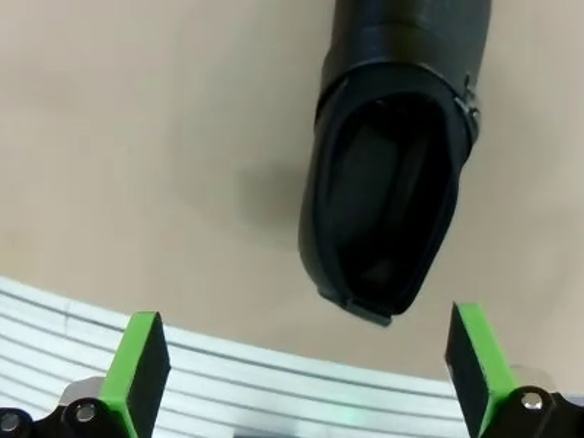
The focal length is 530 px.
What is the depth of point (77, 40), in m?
0.30
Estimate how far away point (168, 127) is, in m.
0.32
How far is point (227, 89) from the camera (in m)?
0.31
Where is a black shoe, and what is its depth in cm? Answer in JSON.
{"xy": [360, 253], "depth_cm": 27.9}
